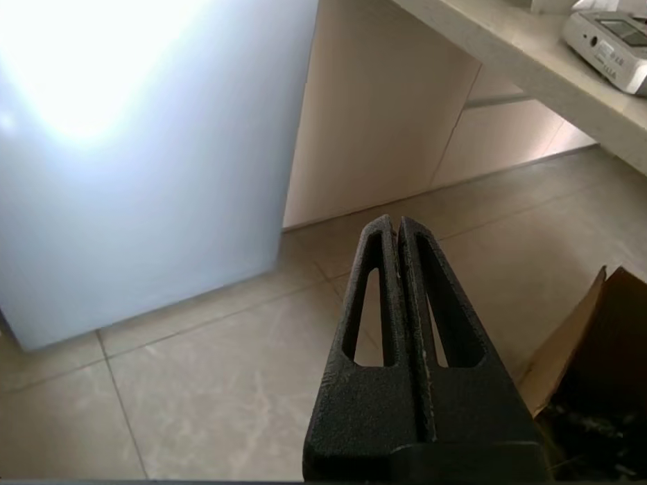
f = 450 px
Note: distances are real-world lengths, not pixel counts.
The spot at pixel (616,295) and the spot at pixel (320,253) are 2.7 feet apart.
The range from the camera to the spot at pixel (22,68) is 2.1 feet.
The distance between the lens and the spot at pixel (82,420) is 3.2 feet.
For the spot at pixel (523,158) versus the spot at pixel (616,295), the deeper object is the spot at pixel (523,158).
